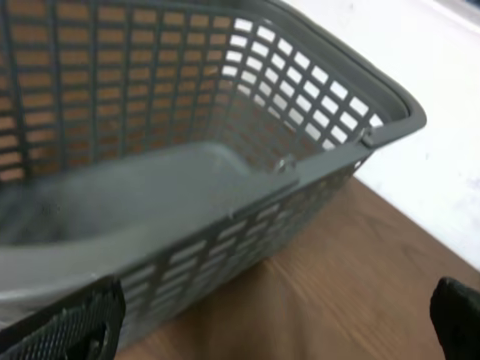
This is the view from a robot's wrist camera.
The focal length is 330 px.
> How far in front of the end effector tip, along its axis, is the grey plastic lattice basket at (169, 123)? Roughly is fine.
approximately 39 cm
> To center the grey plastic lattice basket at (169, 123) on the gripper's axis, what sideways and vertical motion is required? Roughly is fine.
16 cm left, 6 cm down
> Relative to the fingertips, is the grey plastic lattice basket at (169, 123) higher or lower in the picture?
higher
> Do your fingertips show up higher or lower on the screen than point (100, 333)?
higher
